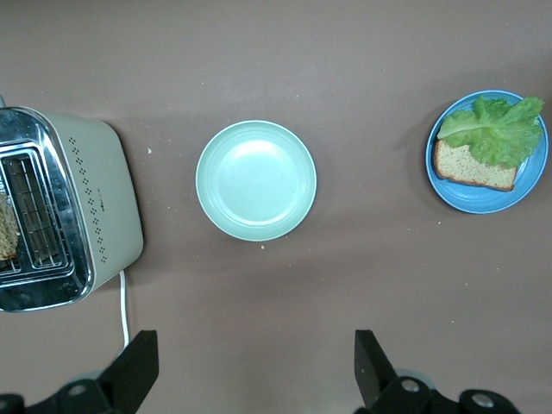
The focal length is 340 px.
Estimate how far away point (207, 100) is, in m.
0.547
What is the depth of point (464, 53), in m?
0.533
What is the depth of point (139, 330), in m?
0.619
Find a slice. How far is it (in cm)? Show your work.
Location: (454, 164)
Endpoints: (433, 157), (515, 175)
Size in pixels = sqrt((515 - 433)^2 + (175 - 157)^2) = 84 px
Physical size ≈ 14.0 cm
Distance = focal length * physical size / size in pixels = 340 * 14.0 / 84 = 56.7 cm
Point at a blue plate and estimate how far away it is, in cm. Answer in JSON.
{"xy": [470, 198], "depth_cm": 56.3}
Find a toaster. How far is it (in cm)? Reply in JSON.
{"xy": [67, 198], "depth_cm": 39.7}
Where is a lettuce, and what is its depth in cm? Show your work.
Location: (501, 131)
Endpoints: (489, 164), (490, 99)
Size in pixels = sqrt((490 - 489)^2 + (164 - 99)^2) = 65 px
Physical size ≈ 10.2 cm
Distance = focal length * physical size / size in pixels = 340 * 10.2 / 65 = 53.4 cm
